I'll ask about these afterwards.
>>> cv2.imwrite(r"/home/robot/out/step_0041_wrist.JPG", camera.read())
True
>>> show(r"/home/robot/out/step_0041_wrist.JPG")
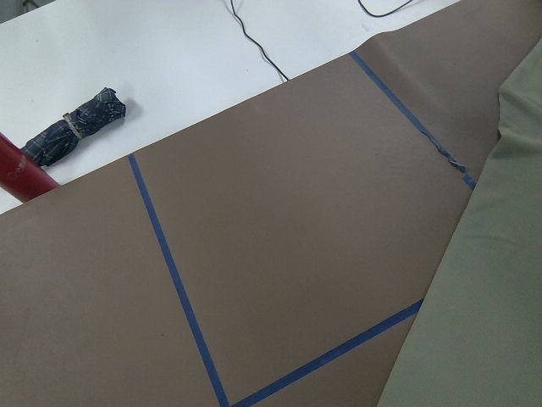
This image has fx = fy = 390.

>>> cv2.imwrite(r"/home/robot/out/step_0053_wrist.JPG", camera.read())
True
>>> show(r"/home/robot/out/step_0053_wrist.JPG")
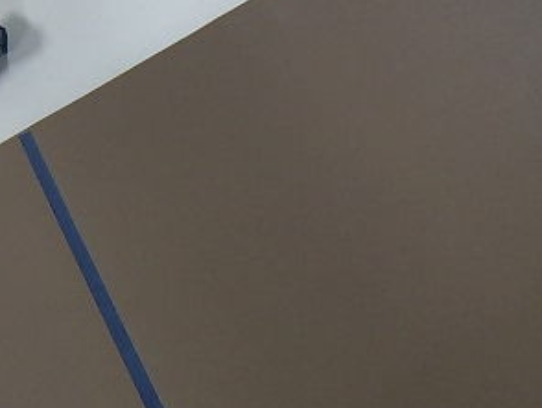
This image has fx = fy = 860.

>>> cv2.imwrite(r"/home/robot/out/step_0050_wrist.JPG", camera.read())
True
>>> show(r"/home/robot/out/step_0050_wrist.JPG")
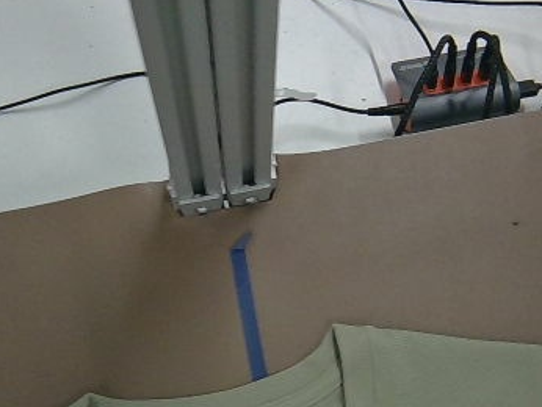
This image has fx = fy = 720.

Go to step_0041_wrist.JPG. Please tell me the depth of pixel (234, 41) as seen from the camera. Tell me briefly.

In camera coordinates, pixel (234, 41) has a depth of 864 mm.

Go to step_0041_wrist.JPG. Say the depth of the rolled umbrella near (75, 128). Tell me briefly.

The depth of the rolled umbrella near (75, 128) is 756 mm.

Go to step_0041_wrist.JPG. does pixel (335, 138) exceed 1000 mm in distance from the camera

nope

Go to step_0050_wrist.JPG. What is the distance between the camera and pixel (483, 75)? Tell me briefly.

Pixel (483, 75) has a depth from the camera of 608 mm.

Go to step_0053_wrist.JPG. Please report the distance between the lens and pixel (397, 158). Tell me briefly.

The camera is separated from pixel (397, 158) by 576 mm.

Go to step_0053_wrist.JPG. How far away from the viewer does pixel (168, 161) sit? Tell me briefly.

The image puts pixel (168, 161) at a depth of 619 mm.

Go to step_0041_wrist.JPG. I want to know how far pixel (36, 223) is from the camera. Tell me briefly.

The image puts pixel (36, 223) at a depth of 576 mm.

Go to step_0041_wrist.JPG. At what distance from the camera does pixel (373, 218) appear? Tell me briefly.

The image puts pixel (373, 218) at a depth of 517 mm.

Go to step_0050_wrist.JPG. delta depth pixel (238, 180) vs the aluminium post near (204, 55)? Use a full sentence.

The range offset of pixel (238, 180) beyond the aluminium post near (204, 55) is 120 mm.

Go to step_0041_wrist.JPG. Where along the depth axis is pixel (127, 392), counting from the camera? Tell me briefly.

By my estimate, pixel (127, 392) is 452 mm from the camera.

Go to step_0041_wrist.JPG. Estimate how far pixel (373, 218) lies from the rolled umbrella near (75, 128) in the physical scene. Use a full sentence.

Pixel (373, 218) lies at a distance from the rolled umbrella near (75, 128) of about 586 mm.

